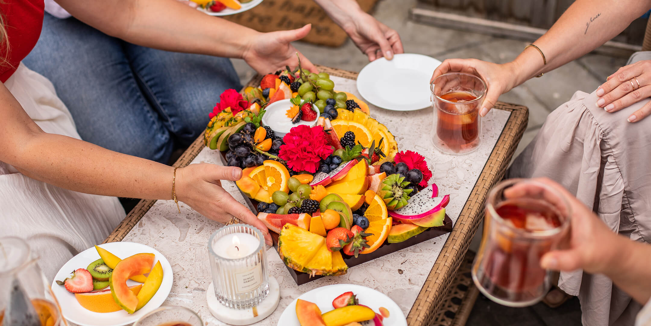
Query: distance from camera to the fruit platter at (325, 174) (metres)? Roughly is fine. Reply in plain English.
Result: The fruit platter at (325, 174) lies at roughly 1.00m from the camera.
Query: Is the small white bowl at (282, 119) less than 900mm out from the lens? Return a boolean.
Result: false
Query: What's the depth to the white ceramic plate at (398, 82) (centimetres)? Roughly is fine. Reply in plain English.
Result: From the lens, the white ceramic plate at (398, 82) is about 128cm away.
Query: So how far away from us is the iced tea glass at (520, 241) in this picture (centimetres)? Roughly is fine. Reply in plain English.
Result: In camera coordinates, the iced tea glass at (520, 241) has a depth of 67cm.
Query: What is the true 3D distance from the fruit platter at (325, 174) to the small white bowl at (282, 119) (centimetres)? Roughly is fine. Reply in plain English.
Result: Taking depth into account, the fruit platter at (325, 174) and the small white bowl at (282, 119) are 16cm apart.
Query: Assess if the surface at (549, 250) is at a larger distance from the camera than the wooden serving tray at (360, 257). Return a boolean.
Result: false
